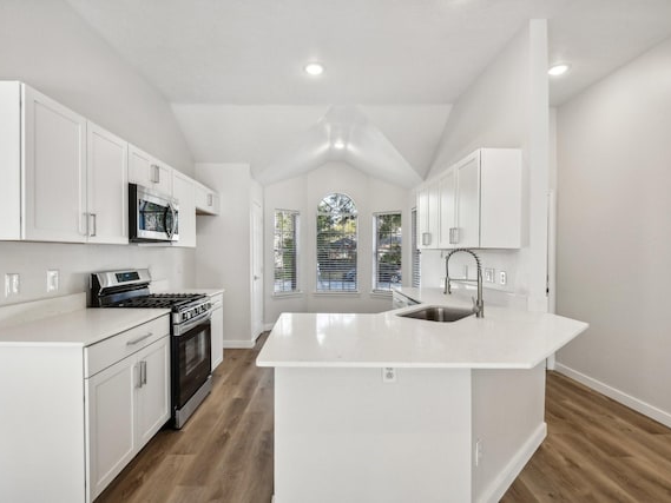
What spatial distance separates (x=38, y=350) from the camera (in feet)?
5.39

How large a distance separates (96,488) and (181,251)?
2892mm

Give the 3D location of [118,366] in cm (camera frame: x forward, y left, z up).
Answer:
(193, 123, -65)

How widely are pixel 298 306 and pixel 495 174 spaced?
459 centimetres

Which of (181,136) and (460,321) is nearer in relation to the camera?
(460,321)

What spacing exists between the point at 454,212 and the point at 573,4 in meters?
1.59

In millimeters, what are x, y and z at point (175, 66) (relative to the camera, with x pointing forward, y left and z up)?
(3112, 1456, 1677)

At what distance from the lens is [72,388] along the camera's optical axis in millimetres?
1652

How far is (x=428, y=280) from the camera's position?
5.01 m

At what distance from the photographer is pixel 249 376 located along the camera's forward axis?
376cm

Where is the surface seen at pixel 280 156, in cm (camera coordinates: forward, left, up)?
(481, 77, 132)

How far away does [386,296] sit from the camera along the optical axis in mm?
6401

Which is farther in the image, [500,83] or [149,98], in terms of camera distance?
[149,98]

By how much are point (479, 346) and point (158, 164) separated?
9.43 ft

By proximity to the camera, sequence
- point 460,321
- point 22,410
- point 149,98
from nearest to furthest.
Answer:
point 22,410, point 460,321, point 149,98

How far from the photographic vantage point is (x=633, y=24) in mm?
2552

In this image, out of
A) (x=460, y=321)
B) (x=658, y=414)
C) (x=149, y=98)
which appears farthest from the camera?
(x=149, y=98)

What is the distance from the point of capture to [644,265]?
295 cm

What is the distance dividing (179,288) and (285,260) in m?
2.32

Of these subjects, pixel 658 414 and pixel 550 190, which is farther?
pixel 550 190

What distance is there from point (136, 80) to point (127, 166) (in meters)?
1.22

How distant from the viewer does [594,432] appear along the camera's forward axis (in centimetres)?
262

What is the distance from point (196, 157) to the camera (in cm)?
471
